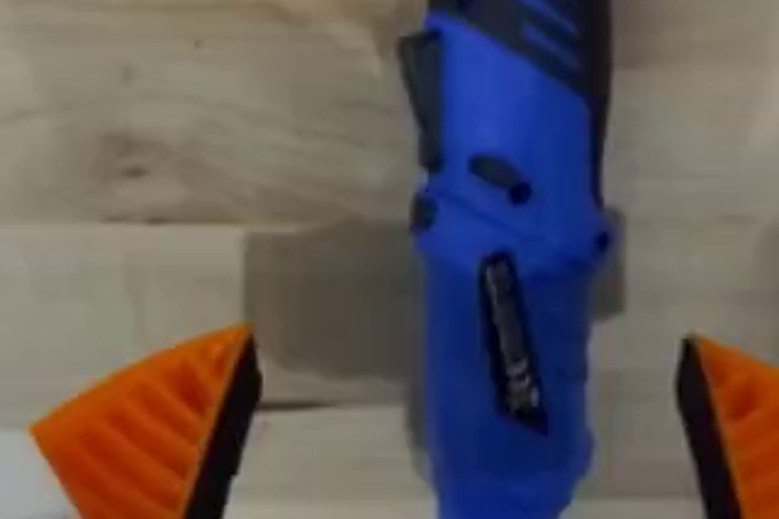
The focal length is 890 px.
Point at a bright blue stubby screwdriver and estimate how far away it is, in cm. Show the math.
Position in the image: (507, 59)
Edge pixels: (422, 259), (602, 259)
Size in the image = 602 - 422 = 180 px
True size ≈ 4.8 cm
Distance = focal length · true size / size in the image = 890 · 4.8 / 180 = 23.7 cm
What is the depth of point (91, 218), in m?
0.266
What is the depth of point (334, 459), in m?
0.289
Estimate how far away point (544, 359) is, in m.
0.241
